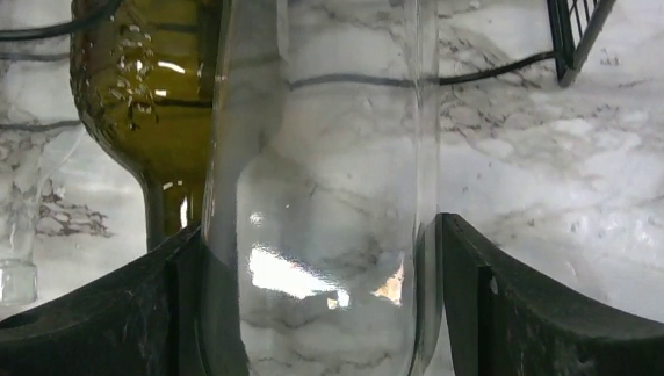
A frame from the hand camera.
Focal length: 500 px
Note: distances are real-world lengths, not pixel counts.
Point (581, 23) lies at a distance from point (144, 146) of about 6.6 inches.
Point (384, 305) lies at roughly 5.0 inches from the camera.
The distance from point (7, 216) to point (446, 12) is 7.9 inches.
Point (536, 310) and point (384, 305) are 2.2 inches apart.
From the lens, point (446, 12) is about 8.2 inches away.
The camera sees point (310, 266) at a depth of 5.0 inches.
